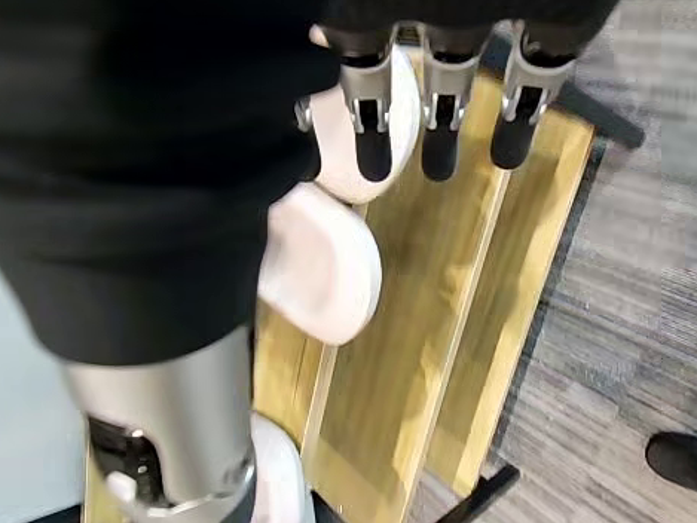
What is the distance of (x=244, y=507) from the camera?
0.075 meters

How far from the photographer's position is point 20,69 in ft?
0.131

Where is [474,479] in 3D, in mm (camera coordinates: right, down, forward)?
(173, 298, 631)

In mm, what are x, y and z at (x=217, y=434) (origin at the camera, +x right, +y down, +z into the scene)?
(-18, 24, 65)

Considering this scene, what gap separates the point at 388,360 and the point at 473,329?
0.171 meters

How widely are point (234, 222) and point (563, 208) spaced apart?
0.553 m

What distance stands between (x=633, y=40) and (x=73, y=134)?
0.681m

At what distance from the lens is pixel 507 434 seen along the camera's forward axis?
27.22 inches

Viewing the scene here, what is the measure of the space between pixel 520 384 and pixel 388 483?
0.274 m

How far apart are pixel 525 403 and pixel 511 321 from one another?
0.547 ft

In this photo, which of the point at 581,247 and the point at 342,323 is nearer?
the point at 342,323

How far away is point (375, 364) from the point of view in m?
0.499

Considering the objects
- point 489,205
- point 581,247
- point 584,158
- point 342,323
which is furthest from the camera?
point 581,247

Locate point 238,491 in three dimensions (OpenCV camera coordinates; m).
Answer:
(-0.017, 0.035, 0.071)

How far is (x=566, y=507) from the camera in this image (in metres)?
0.635

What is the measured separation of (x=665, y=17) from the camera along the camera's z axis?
21.02 inches

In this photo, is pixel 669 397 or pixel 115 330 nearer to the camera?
pixel 115 330

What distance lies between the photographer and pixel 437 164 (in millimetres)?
174

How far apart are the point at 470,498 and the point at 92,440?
64.9 cm

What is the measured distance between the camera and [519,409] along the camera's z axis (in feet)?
2.220

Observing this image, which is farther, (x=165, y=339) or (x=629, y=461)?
(x=629, y=461)

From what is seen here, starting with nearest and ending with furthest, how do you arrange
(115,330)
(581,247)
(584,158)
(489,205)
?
(115,330) < (489,205) < (584,158) < (581,247)

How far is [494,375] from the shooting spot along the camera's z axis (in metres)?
0.600
